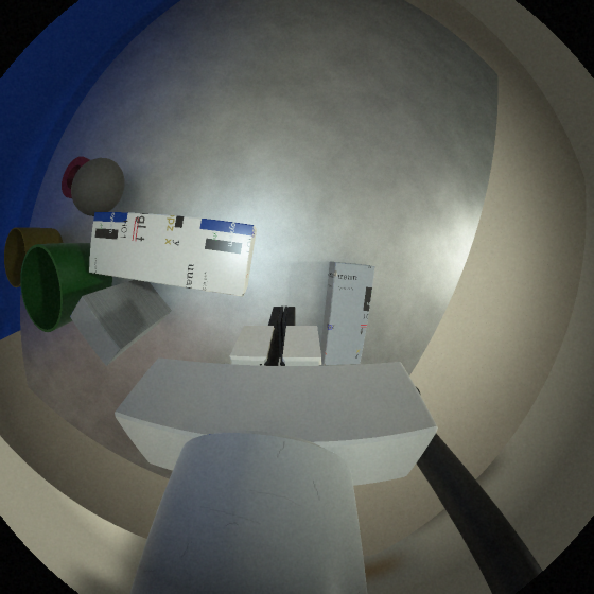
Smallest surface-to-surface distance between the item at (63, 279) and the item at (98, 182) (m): 0.035 meters
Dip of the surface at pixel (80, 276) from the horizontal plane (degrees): 90 degrees
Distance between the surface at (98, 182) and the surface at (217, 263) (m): 0.158 meters
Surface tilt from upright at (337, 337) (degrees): 90 degrees
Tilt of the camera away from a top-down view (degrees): 14 degrees
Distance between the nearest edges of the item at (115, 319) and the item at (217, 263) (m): 0.006 meters
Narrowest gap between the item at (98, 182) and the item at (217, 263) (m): 0.004 meters
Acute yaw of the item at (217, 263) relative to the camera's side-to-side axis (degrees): 10 degrees
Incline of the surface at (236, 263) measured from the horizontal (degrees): 0 degrees
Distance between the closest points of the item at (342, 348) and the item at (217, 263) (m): 0.084 meters
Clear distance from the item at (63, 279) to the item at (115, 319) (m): 0.034 meters
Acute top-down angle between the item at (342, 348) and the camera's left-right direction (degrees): 86 degrees
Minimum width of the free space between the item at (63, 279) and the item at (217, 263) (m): 0.008 meters
